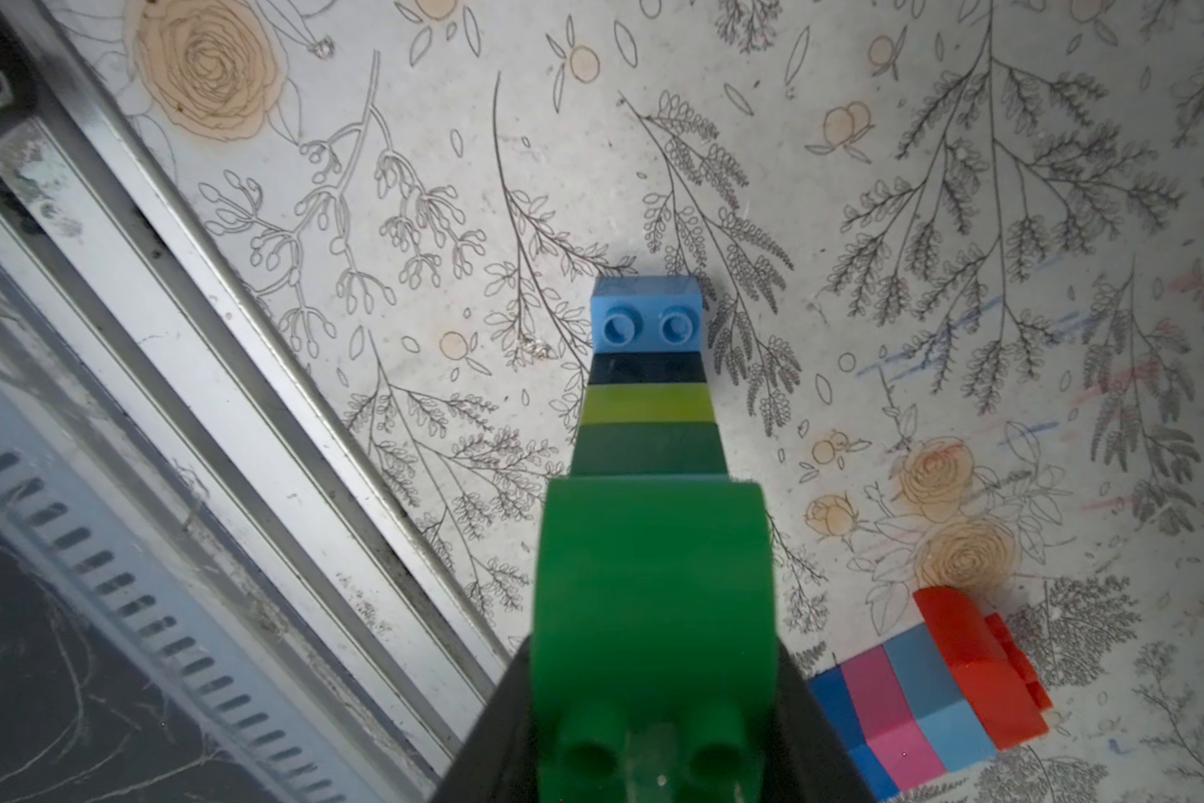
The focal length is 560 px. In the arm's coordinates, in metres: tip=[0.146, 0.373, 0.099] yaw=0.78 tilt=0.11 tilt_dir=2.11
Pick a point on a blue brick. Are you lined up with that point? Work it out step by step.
Blue brick: pixel (937, 705)
Where the gripper would land: (644, 393)
Offset right in the image ≈ 0.104 m
Offset up in the image ≈ -0.101 m
Image right, in the arm's axes = (cos(yaw), sin(yaw)) = (cos(0.78), sin(0.78)) = (0.711, 0.703)
Image up, in the arm's axes = (-sin(yaw), cos(yaw)) = (-0.703, 0.711)
Move = offset right × image right + offset up × image up = 0.104 × (0.711, 0.703) + (-0.101) × (-0.703, 0.711) = (0.145, 0.001) m
Target = tip + move = (0.146, 0.373) + (0.145, 0.001) = (0.291, 0.374) m
Distance to move = √(0.145² + 0.001²) = 0.145 m
Lined up (within 0.02 m)? 0.145 ≥ 0.02, so no
